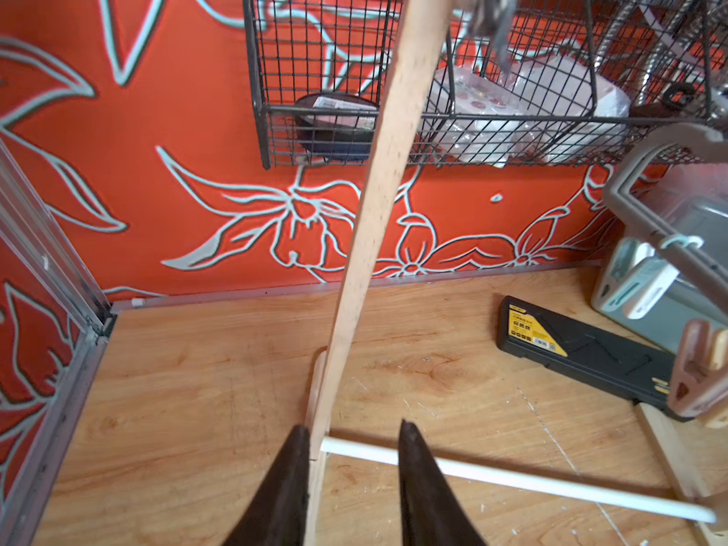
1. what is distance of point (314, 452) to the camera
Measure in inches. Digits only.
12.6
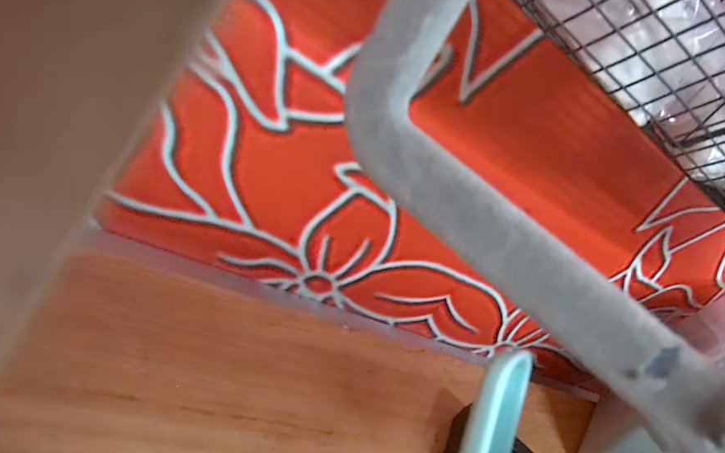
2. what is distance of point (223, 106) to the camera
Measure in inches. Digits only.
14.2
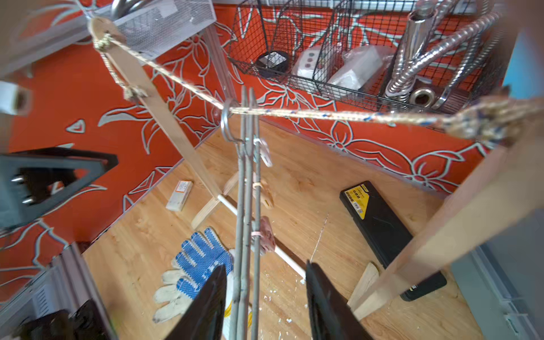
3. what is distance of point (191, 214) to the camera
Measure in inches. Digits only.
23.2
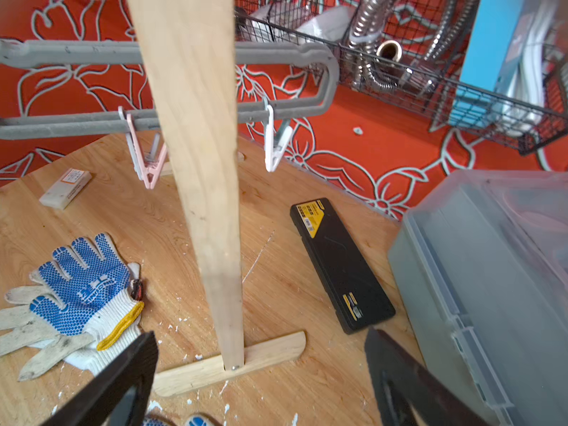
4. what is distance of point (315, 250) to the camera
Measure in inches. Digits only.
18.0
